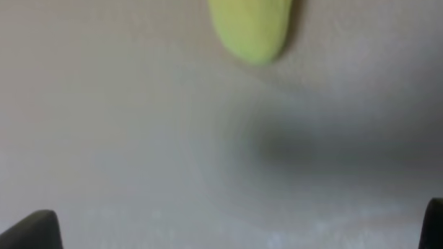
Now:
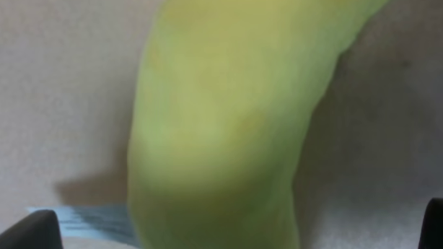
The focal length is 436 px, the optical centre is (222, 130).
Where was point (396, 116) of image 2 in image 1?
out of view
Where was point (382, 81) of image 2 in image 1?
out of view
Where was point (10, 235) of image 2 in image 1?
on the gripper
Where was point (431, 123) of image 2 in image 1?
out of view
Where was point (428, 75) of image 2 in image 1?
out of view
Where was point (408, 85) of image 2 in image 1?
out of view
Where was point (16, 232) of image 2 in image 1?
on the gripper
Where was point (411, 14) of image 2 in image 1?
out of view
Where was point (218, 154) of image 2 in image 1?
out of view
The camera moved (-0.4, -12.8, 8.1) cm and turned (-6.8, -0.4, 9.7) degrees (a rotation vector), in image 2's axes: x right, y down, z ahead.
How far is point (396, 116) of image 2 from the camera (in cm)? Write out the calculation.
Match in image 1: out of view, so can't triangulate
Estimated depth: about 12.8 cm
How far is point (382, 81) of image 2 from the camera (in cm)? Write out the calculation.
Match in image 1: out of view, so can't triangulate
Estimated depth: about 12.6 cm
